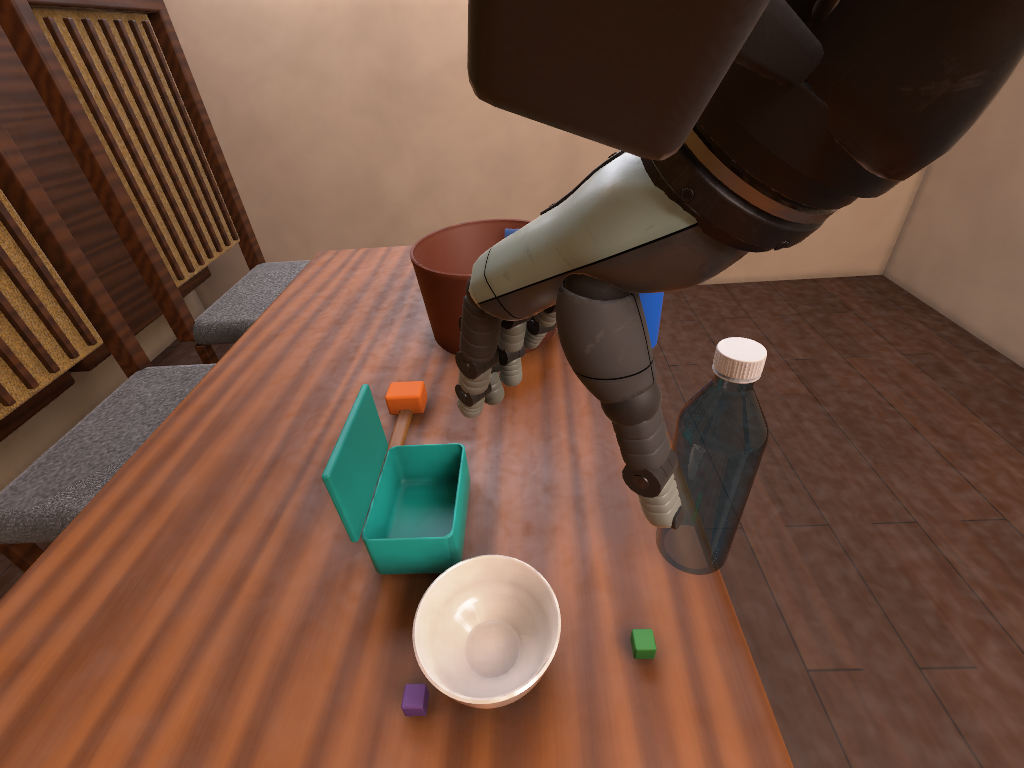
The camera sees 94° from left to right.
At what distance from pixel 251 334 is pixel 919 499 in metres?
1.82

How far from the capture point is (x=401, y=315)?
945 mm

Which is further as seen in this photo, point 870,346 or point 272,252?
point 272,252

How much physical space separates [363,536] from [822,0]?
18.48 inches

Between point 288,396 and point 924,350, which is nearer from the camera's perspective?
point 288,396

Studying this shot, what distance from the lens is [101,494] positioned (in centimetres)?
60.3

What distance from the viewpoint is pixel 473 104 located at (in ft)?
6.93

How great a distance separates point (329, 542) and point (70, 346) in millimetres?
1070

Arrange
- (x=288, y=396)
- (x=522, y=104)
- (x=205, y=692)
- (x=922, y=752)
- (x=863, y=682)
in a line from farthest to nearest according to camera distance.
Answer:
1. (x=863, y=682)
2. (x=922, y=752)
3. (x=288, y=396)
4. (x=205, y=692)
5. (x=522, y=104)

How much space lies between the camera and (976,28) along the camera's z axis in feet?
0.24

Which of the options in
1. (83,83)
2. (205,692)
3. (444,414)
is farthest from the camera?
(83,83)

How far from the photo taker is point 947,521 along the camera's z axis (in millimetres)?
1327

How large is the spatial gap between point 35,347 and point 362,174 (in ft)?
5.21

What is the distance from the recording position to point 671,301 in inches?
97.53

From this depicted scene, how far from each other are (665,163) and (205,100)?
272.2 cm

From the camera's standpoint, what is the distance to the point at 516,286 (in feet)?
0.56

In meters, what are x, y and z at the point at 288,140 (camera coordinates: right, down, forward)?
(-1.039, -1.132, 2.205)

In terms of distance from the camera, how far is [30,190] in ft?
3.40

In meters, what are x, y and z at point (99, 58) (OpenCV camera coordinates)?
(-1.090, -0.860, 1.253)

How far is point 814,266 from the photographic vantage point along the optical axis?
8.338 feet

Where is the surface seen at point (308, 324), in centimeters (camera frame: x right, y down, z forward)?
(-40.4, -11.8, 94.0)

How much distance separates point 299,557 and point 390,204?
2.19 m

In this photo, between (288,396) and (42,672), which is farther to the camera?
(288,396)
